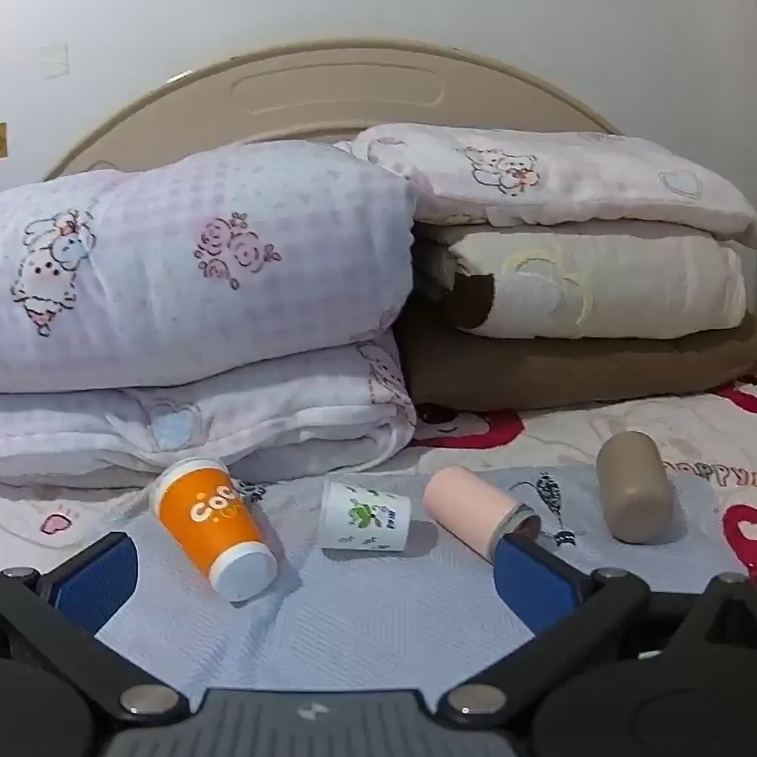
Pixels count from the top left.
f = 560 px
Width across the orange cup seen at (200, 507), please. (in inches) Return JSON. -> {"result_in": 2.8}
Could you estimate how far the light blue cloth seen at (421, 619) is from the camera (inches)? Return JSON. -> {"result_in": 17.5}
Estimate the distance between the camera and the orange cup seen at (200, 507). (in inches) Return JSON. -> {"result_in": 19.6}
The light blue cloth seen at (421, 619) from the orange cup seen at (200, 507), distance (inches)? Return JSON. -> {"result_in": 8.7}
